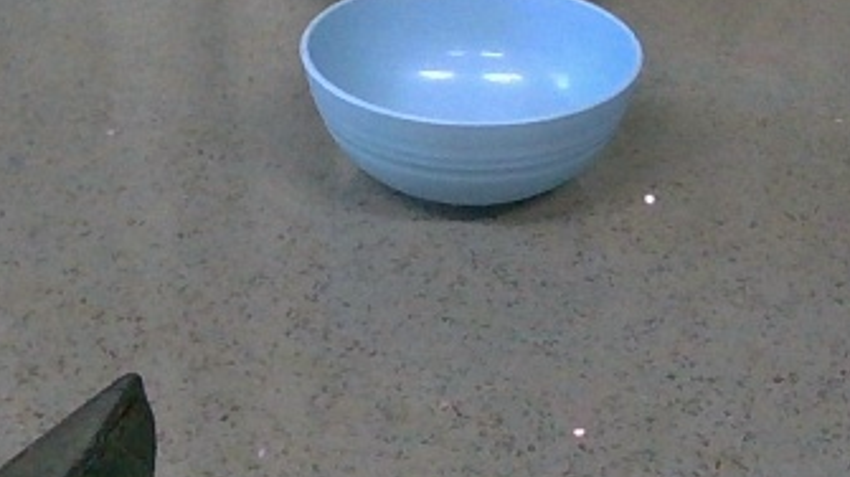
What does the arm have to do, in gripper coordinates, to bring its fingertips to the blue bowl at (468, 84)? 0.010 metres to the left, 0.118 metres down and 0.354 metres forward.
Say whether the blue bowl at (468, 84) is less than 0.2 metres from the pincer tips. No.
